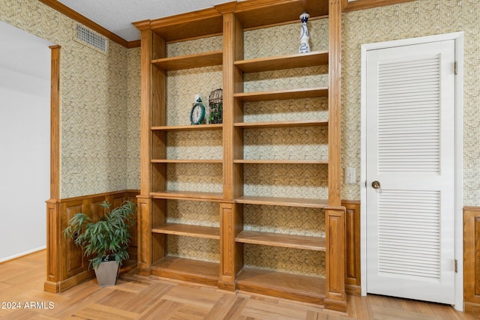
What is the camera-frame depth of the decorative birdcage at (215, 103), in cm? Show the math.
Edge pixels: (215, 89), (215, 123)
Actual span parallel to the image plane: about 36.0 cm
Span in the image = 123 - 89 = 34 px
Focal length: about 260 px
Distance from the camera = focal length * actual span / span in the image = 260 * 36.0 / 34 = 275.3 cm
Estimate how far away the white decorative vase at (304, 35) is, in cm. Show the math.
Edge pixels: (304, 12), (304, 53)
Actual span parallel to the image plane: about 36.8 cm
Span in the image = 53 - 12 = 41 px
Distance from the camera = focal length * actual span / span in the image = 260 * 36.8 / 41 = 233.4 cm
